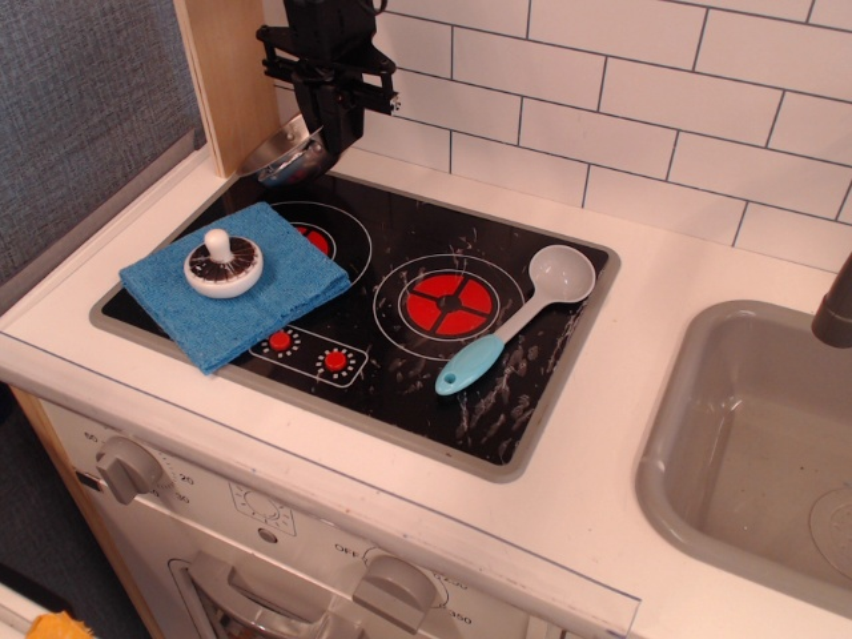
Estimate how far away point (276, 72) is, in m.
0.511
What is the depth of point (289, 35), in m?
0.492
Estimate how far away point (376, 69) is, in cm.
45.4
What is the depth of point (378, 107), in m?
0.472
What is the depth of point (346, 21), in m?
0.464
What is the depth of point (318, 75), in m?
0.491
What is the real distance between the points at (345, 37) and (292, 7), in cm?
3.4
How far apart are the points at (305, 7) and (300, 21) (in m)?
0.012
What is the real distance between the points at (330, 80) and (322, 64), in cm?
1.2
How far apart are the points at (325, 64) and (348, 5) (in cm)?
3.5
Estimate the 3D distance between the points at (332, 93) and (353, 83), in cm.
1.5
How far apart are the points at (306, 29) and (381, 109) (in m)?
0.060
